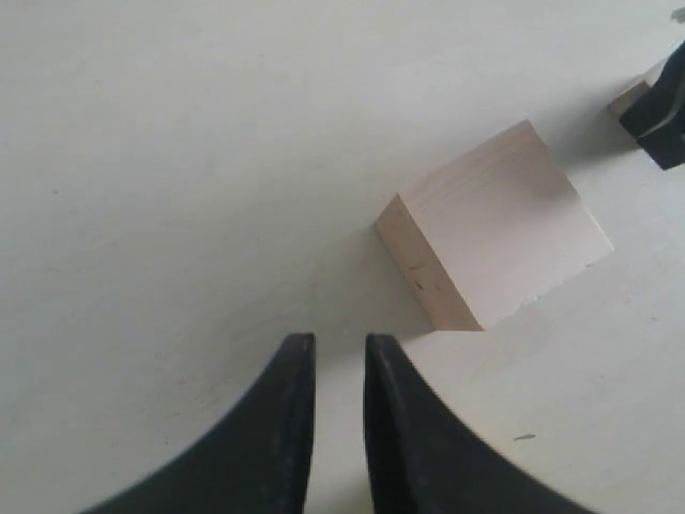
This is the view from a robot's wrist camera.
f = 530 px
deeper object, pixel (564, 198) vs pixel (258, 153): Pixel (258, 153).
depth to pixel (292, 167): 332 millimeters.
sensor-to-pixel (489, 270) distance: 252 millimeters.
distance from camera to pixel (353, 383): 313 millimeters.
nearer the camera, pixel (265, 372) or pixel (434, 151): Pixel (265, 372).
